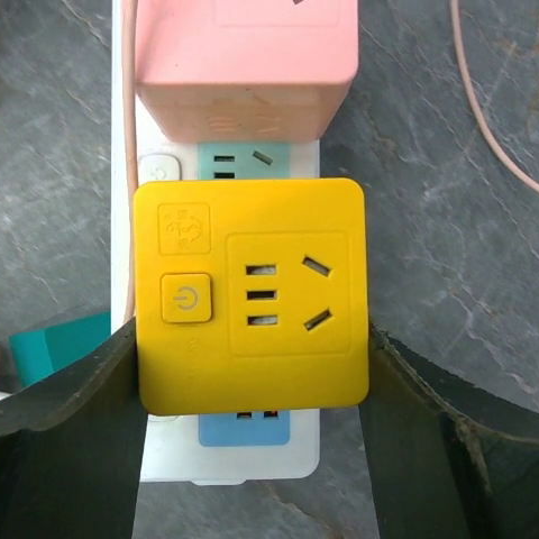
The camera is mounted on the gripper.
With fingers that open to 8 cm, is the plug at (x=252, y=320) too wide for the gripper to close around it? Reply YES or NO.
NO
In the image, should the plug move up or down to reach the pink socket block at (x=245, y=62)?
up
